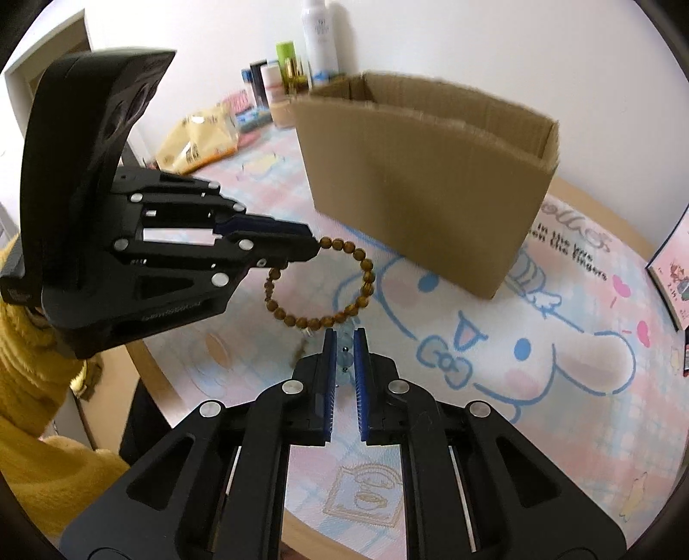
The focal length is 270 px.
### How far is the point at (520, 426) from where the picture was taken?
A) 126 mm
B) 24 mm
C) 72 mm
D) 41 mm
A) 126 mm

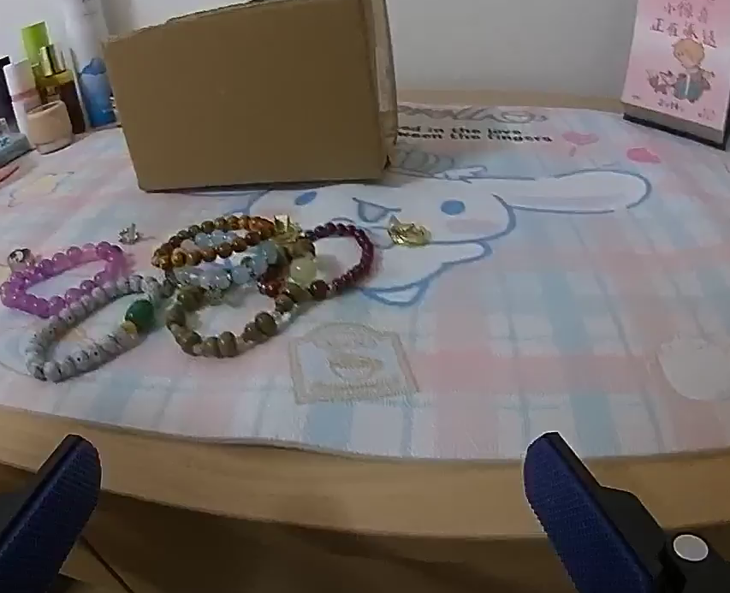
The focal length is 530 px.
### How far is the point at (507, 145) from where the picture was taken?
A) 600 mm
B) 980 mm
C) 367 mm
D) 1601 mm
C) 367 mm

